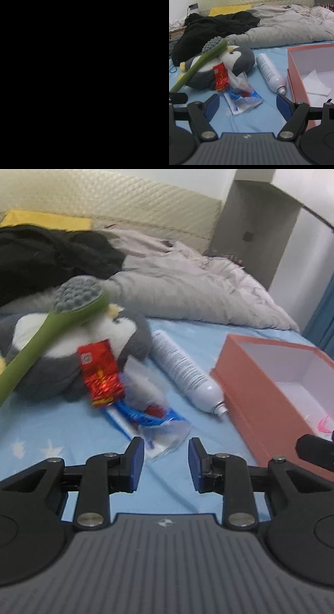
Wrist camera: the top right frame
The span of the white spray can @ column 271, row 73 from edge to edge is 5.6 cm.
Between the grey duvet @ column 291, row 30 and the white spray can @ column 271, row 73, the one lying at greater depth is the grey duvet.
The z-distance from the camera to the red packet @ column 221, row 79 is 45.9 cm.
